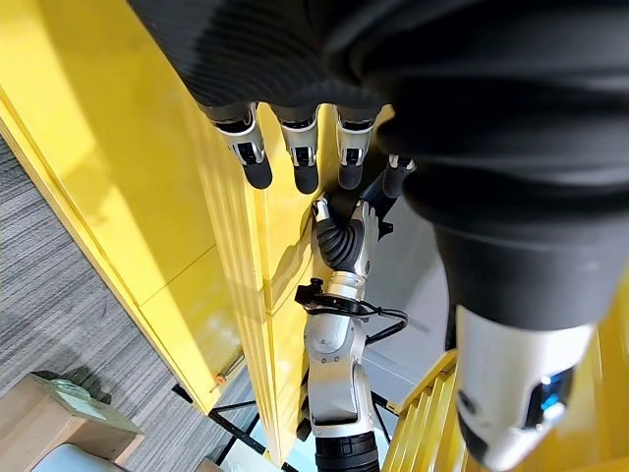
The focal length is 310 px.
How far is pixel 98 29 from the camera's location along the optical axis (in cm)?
48.5

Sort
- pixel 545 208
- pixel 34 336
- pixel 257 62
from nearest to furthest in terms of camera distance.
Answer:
1. pixel 545 208
2. pixel 257 62
3. pixel 34 336

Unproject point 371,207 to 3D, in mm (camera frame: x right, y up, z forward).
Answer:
(57, 54, 354)

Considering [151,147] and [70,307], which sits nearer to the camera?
[151,147]

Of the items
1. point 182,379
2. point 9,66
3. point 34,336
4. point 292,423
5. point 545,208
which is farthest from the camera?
point 182,379

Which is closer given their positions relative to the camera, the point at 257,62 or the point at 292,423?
the point at 257,62

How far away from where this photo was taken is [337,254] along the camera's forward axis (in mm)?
317

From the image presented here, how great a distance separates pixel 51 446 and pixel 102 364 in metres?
0.339

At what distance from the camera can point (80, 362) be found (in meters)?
0.987

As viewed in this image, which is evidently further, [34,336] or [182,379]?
[182,379]

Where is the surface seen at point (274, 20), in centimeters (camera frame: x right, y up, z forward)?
(-1.1, 5.3, 6.9)

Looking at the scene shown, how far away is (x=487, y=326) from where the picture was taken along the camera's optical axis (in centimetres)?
8.7

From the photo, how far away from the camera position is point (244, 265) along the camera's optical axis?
1.042ft

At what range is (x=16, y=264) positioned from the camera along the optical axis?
0.717 meters

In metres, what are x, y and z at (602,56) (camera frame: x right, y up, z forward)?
(0.041, 0.029, 0.044)

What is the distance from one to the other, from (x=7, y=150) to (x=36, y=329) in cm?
47.2

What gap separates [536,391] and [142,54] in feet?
2.410

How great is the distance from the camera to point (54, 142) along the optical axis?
48.8 cm

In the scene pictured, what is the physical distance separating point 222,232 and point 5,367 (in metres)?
0.913

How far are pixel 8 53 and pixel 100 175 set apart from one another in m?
0.216

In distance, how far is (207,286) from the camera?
1.042 m

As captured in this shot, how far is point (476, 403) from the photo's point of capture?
0.108 meters

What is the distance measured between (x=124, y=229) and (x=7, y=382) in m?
0.570
